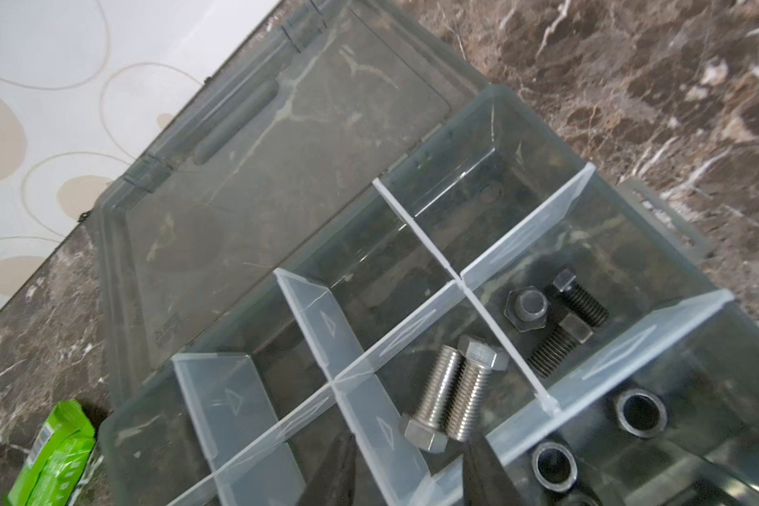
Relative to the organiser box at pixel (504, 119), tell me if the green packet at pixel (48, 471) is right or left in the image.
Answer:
left
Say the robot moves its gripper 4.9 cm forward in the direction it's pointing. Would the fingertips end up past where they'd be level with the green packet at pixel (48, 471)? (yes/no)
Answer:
no
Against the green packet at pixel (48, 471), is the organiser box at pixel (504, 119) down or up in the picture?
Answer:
up
